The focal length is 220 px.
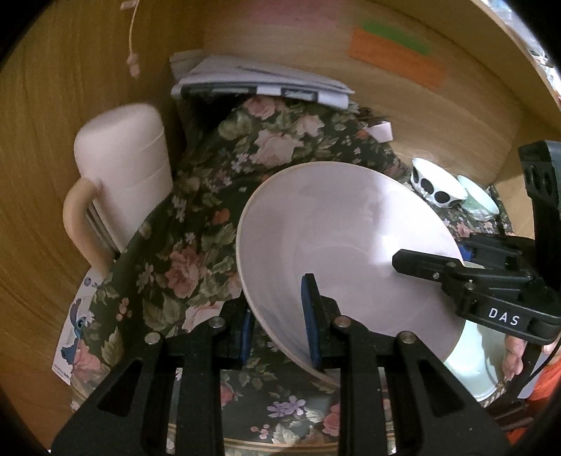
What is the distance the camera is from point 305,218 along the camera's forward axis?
155 millimetres

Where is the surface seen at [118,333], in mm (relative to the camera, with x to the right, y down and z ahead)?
(-116, 77, 107)

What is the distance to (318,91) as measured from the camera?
21.3 cm

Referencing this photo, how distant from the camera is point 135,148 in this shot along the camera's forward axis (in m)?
0.116

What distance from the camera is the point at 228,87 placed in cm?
19.5

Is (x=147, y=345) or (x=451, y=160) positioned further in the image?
(x=451, y=160)

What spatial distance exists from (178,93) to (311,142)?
0.578ft

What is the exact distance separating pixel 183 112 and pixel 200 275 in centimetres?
24.0

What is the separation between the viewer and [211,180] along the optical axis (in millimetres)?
272

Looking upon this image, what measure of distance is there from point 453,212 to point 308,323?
434mm

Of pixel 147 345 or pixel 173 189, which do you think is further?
pixel 173 189

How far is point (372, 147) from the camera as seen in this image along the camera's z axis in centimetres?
29.0

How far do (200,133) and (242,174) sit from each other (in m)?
0.114

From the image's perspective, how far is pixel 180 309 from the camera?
17.3 centimetres

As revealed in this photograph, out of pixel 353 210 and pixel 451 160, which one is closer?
pixel 353 210

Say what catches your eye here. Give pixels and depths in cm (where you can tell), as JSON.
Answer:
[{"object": "dark floral tablecloth", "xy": [196, 246], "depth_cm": 21.3}, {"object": "handle", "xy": [79, 217]}, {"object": "small pale green bowl", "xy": [480, 203]}]

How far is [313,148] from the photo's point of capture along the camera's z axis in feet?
0.881

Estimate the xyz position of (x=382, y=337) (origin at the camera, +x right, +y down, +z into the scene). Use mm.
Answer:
(41, 44, 70)
